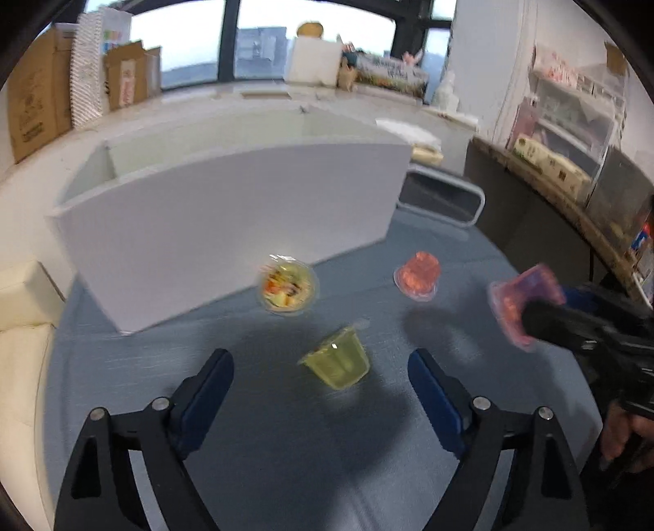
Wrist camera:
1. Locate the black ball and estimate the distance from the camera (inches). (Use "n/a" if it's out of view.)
n/a
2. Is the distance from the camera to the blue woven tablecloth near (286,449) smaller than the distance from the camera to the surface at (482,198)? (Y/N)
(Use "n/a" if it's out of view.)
Y
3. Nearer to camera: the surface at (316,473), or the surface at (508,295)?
The surface at (508,295)
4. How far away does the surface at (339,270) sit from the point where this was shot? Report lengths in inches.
9.3 in
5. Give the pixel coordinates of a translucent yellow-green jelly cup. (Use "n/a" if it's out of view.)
(337,361)
